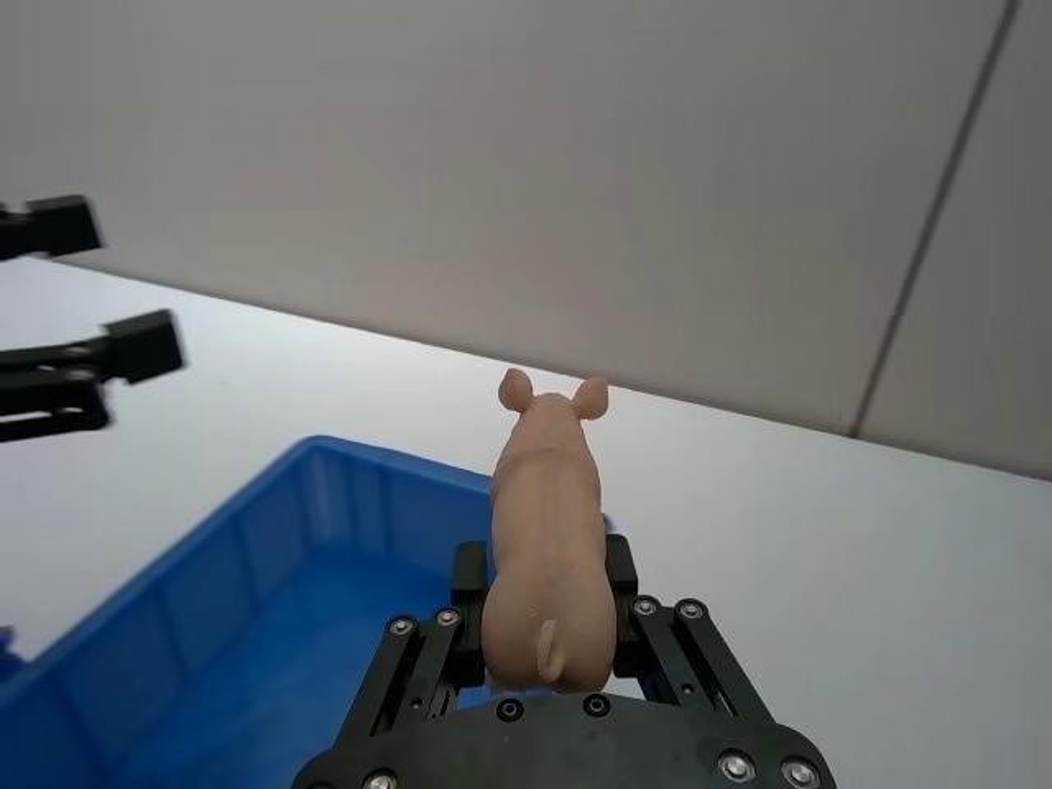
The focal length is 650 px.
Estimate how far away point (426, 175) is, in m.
0.555
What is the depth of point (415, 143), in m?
0.545
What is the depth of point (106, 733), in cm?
26.2
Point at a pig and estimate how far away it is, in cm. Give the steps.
Position in the image: (548, 543)
Edge pixels: (492, 527), (605, 534)
Apparent span = √((605 − 492)² + (534 − 527)²) = 113 px
True span ≈ 2.6 cm
Depth = focal length × true span ÷ apparent span = 650 × 2.6 ÷ 113 = 15.0 cm
